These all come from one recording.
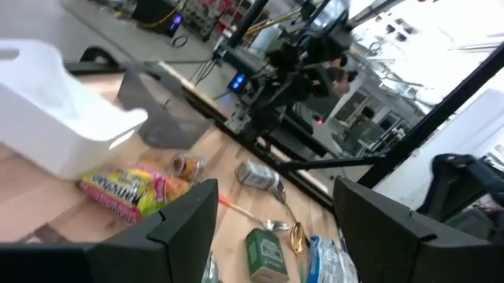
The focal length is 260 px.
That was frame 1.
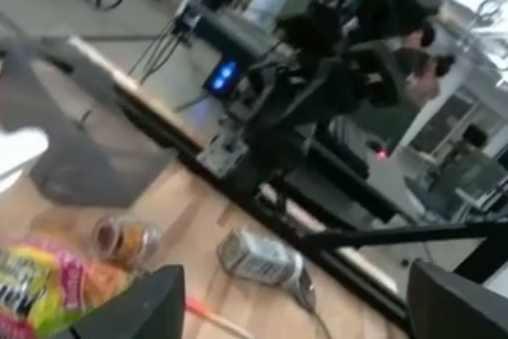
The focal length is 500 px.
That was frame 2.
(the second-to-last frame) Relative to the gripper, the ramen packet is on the left.
